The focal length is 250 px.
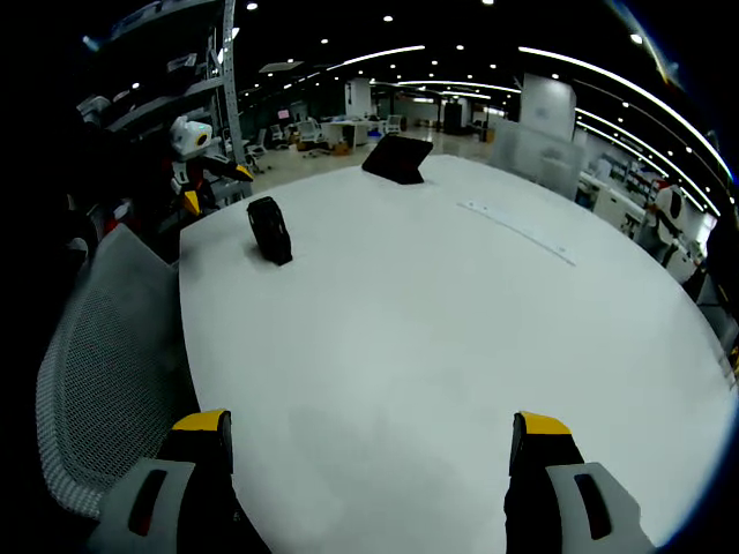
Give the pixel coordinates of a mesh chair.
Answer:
(104, 358)

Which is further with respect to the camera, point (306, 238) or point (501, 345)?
point (306, 238)

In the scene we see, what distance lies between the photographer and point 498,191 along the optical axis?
0.55m

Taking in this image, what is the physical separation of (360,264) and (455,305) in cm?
13.5

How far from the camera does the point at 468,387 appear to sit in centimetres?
19.6

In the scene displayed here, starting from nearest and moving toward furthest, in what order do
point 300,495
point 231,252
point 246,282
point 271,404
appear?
point 300,495 → point 271,404 → point 246,282 → point 231,252

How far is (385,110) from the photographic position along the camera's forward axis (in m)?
4.90

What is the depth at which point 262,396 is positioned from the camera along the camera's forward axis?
193 mm

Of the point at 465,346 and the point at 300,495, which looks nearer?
the point at 300,495

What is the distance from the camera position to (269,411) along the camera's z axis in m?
0.18

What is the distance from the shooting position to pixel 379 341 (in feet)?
0.78

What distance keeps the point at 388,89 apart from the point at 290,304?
6.66 m

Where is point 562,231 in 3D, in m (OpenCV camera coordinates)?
(0.419, -0.136, 0.409)

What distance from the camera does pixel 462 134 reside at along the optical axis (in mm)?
4860

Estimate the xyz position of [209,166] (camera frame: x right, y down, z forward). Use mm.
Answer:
(-307, -237, 338)

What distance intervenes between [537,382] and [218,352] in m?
0.33

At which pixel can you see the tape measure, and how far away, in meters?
(269, 229), 0.329 meters

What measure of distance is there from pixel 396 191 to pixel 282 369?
18.06 inches

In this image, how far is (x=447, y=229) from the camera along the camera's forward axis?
39.4cm
